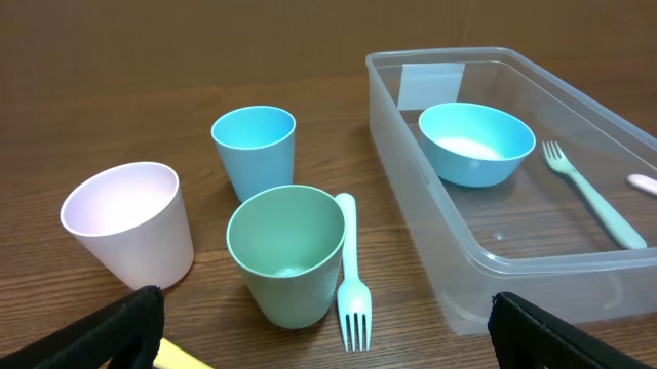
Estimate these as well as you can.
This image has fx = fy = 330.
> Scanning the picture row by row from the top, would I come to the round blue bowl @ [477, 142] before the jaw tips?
yes
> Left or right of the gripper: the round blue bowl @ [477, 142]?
right
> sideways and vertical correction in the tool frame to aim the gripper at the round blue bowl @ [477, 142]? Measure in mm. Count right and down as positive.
176, 56
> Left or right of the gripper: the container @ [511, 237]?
right
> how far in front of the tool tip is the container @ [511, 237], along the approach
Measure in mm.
186
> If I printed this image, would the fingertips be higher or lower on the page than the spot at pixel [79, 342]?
higher
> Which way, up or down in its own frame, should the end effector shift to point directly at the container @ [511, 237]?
down
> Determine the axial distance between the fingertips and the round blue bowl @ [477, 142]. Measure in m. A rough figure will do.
0.31
